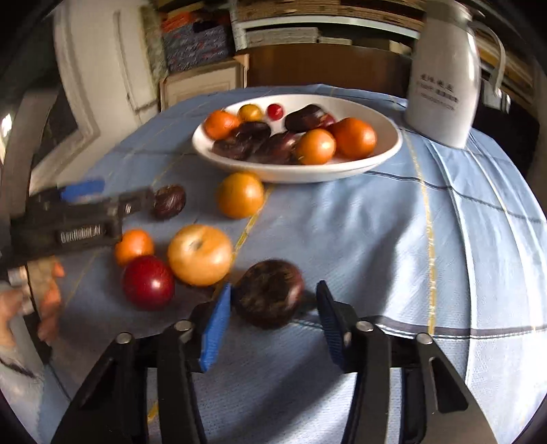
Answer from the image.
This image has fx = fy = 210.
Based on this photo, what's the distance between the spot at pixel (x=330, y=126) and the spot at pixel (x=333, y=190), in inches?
3.1
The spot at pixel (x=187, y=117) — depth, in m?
0.399
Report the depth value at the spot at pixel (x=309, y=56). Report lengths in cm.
78.6
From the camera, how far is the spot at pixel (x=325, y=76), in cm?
84.1
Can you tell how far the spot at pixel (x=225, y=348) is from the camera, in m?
0.113
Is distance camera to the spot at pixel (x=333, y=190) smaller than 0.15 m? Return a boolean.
false
